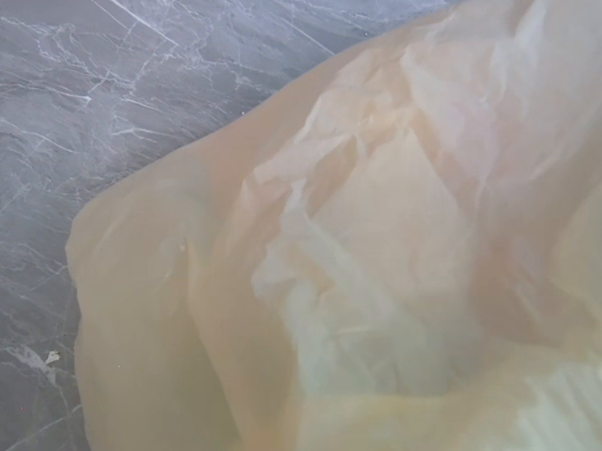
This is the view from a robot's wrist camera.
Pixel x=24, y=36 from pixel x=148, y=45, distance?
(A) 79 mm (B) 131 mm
(A)
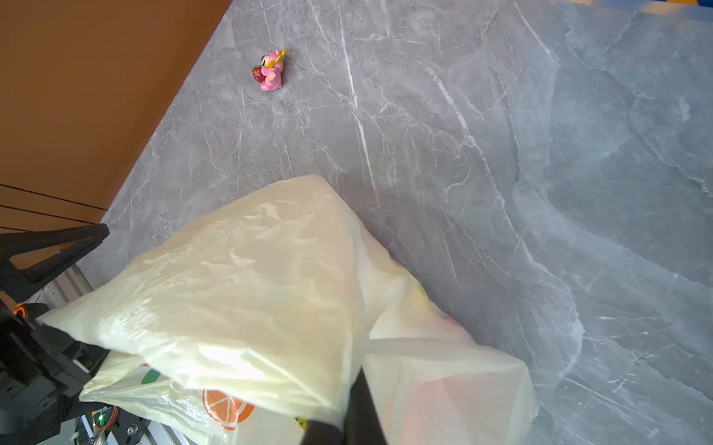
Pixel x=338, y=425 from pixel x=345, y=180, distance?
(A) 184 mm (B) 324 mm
(B)
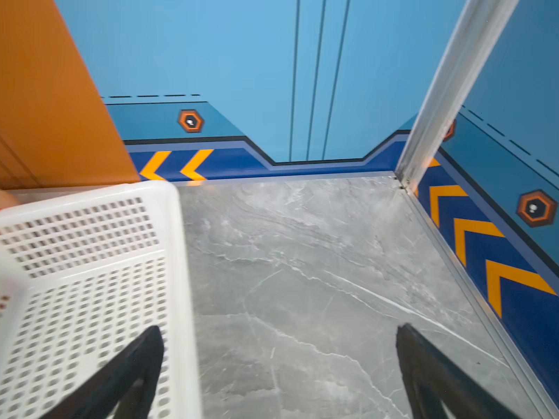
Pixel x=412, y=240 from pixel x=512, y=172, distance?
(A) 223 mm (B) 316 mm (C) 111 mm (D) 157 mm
(D)
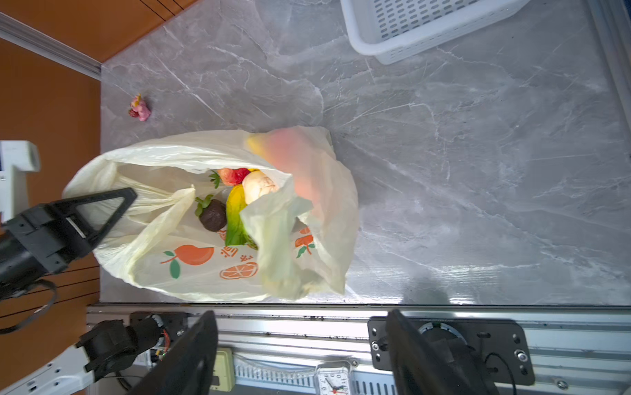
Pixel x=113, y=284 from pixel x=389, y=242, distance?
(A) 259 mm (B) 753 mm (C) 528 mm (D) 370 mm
(B)
